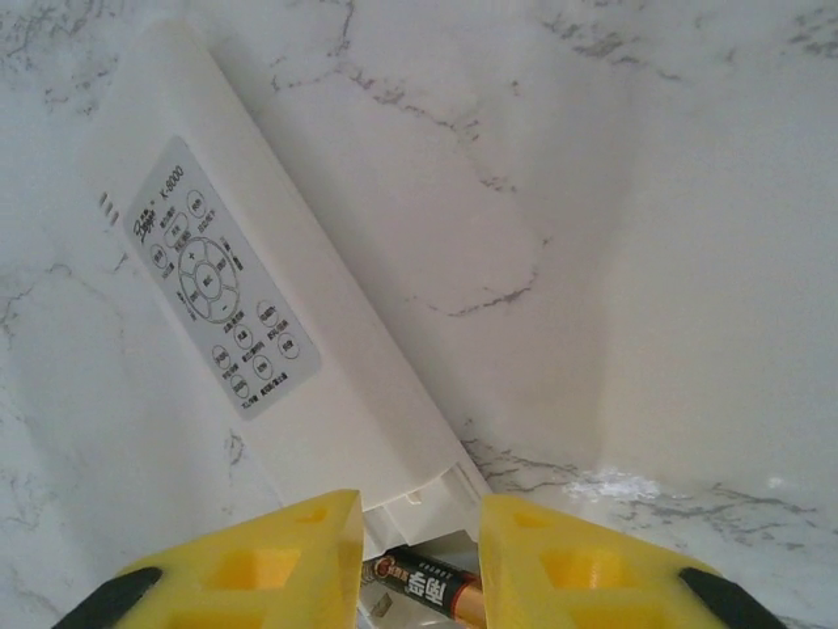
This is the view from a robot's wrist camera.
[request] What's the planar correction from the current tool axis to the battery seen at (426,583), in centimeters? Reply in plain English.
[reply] The sideways and vertical offset from the gripper's axis to the battery seen at (426,583) is 0.1 cm to the right and 3.0 cm down.
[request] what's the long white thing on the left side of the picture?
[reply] it's a white remote control with a grey button panel.
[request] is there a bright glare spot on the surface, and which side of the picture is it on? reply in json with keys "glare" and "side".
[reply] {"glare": true, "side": "right"}
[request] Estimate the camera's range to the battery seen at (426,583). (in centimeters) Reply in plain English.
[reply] The camera sees the battery seen at (426,583) at a depth of 11.5 cm.
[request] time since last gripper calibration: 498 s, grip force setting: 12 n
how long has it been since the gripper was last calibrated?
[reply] 498 s
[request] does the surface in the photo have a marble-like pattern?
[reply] yes, it's pale with grey marble-like veins.
